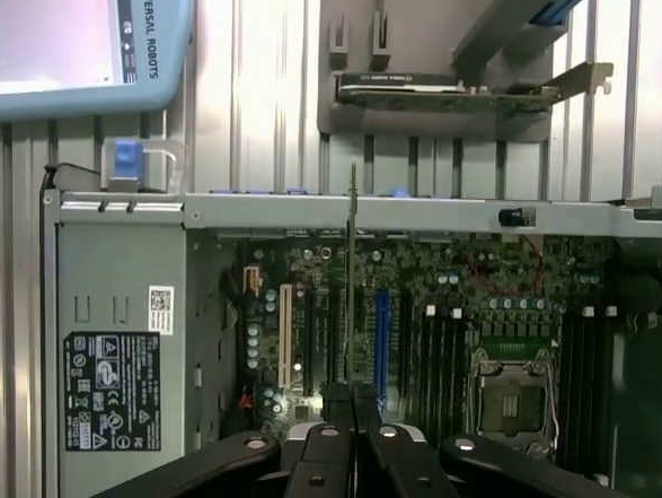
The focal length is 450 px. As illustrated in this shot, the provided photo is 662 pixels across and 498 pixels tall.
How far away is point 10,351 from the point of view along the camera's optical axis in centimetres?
39.4

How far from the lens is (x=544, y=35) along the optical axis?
1.200 ft

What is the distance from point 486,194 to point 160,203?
28.8 cm

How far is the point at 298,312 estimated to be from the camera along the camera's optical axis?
37.7cm

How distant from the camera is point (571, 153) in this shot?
1.325ft

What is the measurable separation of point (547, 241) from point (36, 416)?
0.481 m

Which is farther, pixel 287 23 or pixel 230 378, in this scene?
pixel 287 23

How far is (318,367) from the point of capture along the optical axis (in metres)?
0.378

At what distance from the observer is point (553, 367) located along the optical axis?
1.263 ft

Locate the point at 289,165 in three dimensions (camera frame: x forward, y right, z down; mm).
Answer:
(394, -37, -74)

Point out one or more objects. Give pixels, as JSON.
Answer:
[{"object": "ram", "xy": [352, 276]}]

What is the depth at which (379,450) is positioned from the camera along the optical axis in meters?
0.098

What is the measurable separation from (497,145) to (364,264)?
16.4 cm

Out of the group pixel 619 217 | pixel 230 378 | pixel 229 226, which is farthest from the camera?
pixel 230 378

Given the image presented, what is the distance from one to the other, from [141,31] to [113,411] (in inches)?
11.23

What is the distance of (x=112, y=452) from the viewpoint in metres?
0.230

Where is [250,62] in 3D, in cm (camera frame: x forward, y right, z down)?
(39.1, -7.0, -16.3)

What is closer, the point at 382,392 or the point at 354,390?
the point at 354,390
